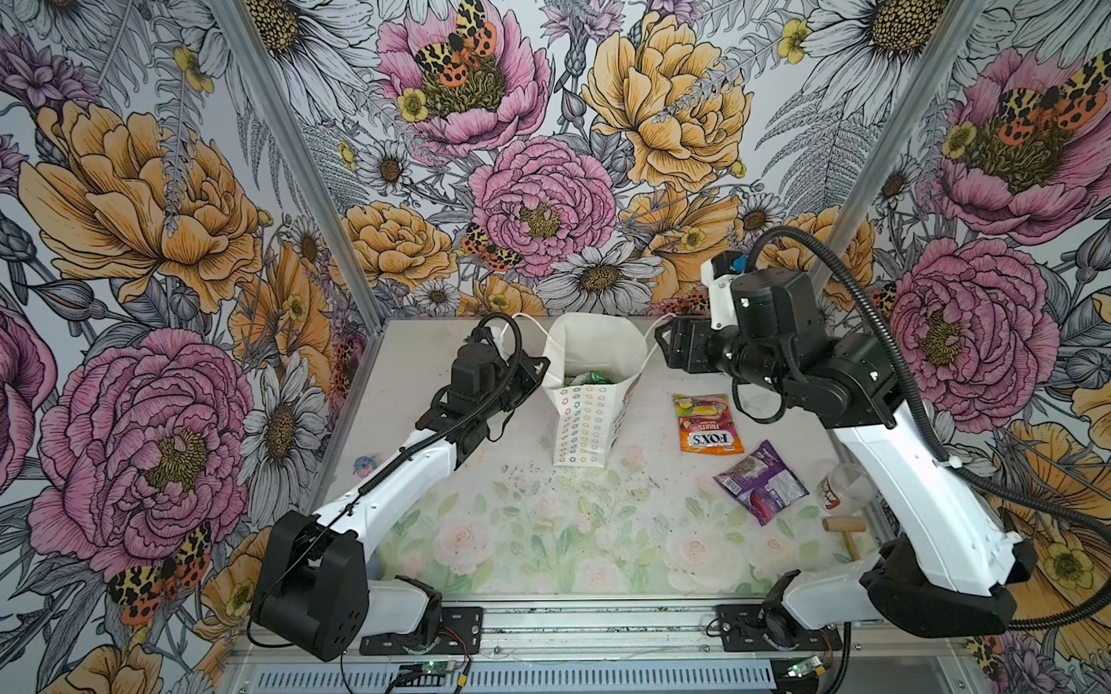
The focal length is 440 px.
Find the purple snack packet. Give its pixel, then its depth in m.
(762, 482), 0.892 m
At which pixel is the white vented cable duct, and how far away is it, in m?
(626, 676), 0.719 m
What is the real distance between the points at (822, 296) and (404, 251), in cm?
108.9
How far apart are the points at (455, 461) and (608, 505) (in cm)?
41.7
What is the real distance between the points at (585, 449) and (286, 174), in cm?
82.5
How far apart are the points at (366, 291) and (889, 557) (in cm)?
119.8
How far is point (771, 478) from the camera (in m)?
0.90
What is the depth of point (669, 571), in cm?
82.0
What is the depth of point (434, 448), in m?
0.56
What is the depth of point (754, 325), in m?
0.43
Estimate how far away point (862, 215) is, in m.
0.99
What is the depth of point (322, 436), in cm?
101.9
